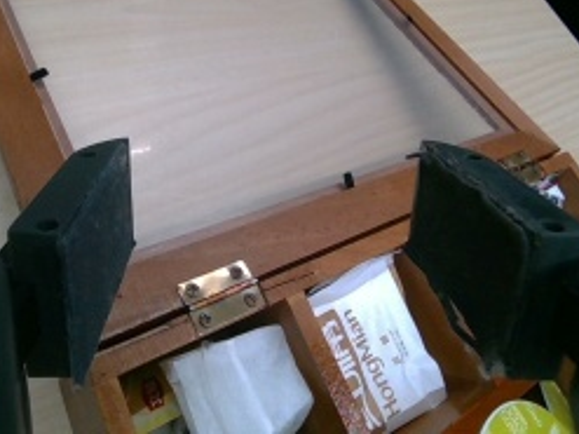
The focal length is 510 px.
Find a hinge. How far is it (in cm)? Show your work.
Location: (223, 299)
Edges: (211, 272), (232, 320)
Size in pixels = √((232 − 211)² + (320 − 272)²) = 52 px
True size ≈ 1.5 cm
Depth = focal length × true size / size in pixels = 510 × 1.5 / 52 = 14.7 cm
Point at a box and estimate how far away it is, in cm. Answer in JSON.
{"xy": [237, 48], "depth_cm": 27.4}
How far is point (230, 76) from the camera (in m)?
0.262
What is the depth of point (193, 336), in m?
0.139
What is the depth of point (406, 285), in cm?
19.1
